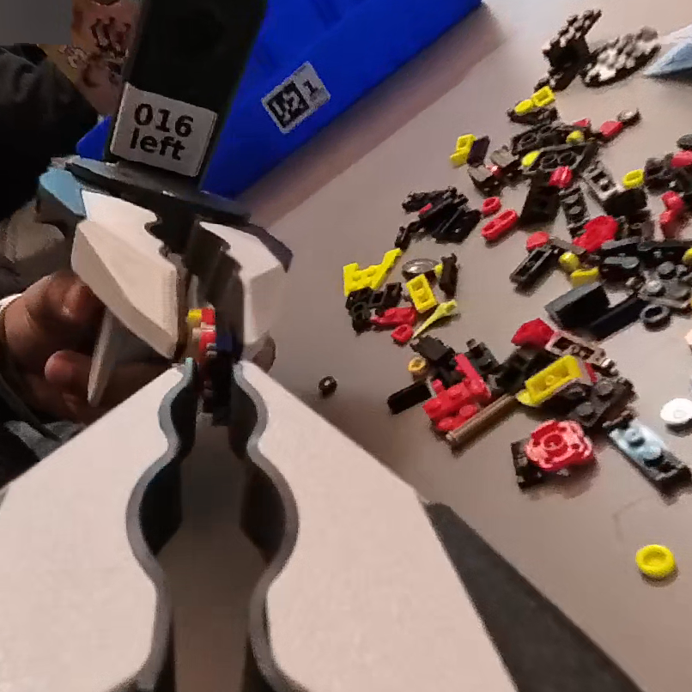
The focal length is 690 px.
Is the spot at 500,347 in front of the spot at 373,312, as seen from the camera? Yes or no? yes
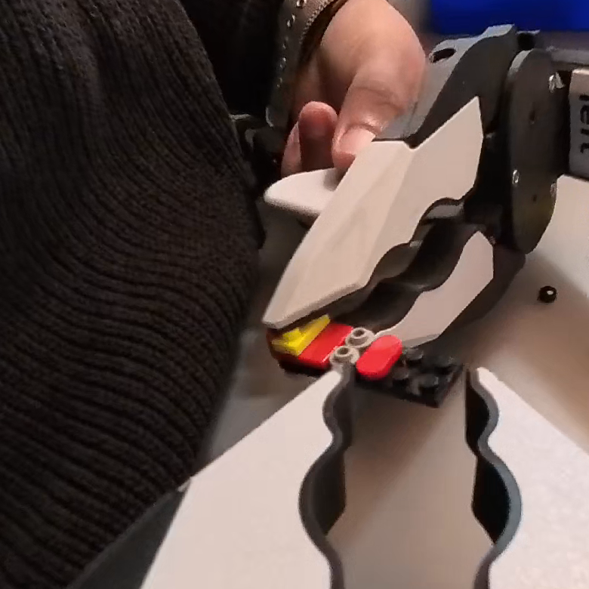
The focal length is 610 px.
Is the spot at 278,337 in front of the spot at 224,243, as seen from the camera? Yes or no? yes
